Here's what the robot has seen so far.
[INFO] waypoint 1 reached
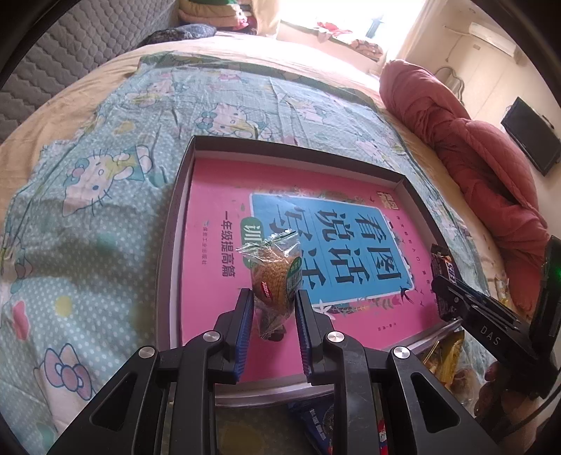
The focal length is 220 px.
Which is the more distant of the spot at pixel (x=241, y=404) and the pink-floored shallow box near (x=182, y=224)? The pink-floored shallow box near (x=182, y=224)
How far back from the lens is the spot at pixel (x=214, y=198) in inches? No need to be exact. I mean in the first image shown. 7 inches
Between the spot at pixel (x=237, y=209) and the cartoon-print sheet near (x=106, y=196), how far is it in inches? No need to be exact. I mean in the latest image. 5 inches
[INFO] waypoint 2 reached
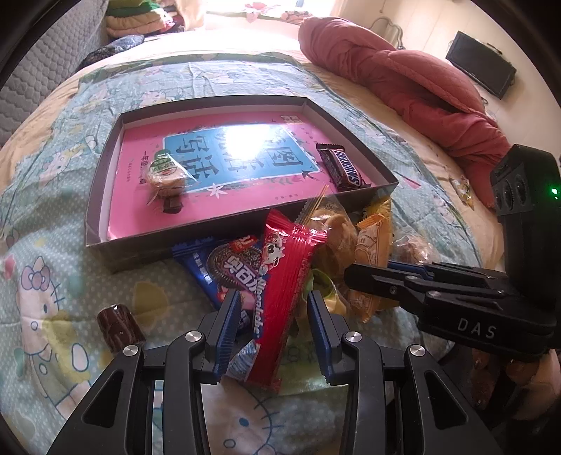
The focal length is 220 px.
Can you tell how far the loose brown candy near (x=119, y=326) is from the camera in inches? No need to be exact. 4 inches
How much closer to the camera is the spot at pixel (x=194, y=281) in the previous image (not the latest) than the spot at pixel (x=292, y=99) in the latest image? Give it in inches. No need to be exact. 7 inches
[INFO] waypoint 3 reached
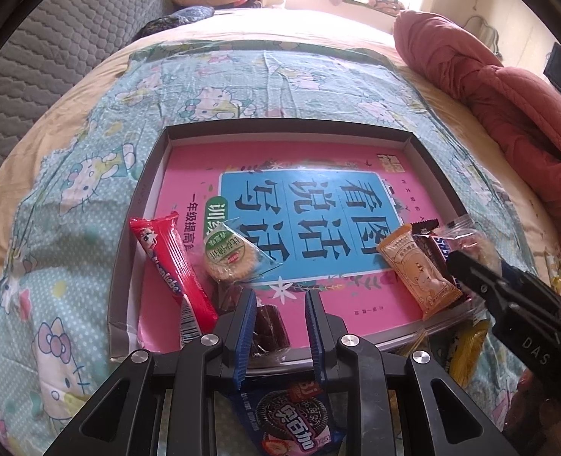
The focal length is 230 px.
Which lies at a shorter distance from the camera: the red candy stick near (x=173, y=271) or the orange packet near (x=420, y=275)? The red candy stick
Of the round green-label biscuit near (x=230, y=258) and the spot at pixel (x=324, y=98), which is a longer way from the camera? The spot at pixel (x=324, y=98)
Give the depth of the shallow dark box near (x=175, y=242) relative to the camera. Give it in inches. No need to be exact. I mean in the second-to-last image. 5 inches
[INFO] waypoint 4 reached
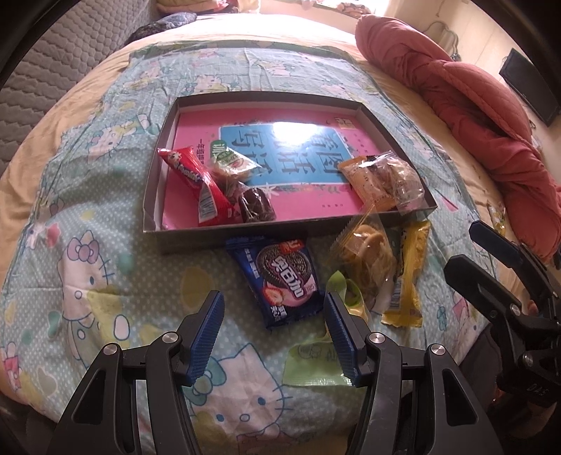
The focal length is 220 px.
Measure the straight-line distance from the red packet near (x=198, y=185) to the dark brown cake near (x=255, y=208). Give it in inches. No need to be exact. 2 inches
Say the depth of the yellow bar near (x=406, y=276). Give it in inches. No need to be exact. 7 inches
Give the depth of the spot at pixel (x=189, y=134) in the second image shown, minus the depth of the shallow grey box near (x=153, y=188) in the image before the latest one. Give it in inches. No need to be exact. 2 inches
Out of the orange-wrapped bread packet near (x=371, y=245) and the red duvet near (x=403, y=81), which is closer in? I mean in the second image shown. The orange-wrapped bread packet
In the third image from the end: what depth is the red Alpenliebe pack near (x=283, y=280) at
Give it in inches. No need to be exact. 5 inches
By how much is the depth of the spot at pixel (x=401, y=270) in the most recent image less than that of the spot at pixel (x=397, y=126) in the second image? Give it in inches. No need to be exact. 11 inches
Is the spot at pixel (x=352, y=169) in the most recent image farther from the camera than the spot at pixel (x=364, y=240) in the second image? Yes
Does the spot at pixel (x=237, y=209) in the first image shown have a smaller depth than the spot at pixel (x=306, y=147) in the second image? Yes
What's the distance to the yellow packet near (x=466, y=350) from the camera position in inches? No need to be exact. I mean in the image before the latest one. 5 inches
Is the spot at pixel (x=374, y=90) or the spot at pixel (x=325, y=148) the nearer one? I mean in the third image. The spot at pixel (x=325, y=148)
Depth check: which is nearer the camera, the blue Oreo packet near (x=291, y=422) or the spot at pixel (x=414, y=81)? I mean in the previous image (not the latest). The blue Oreo packet near (x=291, y=422)
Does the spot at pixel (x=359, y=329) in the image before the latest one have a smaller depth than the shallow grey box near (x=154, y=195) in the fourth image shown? Yes
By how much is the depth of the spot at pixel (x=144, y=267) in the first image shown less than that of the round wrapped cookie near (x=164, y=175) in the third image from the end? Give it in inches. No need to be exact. 1 inch
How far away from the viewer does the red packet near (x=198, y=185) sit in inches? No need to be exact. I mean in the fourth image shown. 7 inches
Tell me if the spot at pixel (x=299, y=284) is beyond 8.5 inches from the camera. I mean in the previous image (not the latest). No
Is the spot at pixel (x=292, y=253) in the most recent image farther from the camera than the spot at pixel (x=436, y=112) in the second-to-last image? No
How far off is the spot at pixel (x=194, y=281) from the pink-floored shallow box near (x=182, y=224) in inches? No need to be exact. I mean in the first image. 2 inches
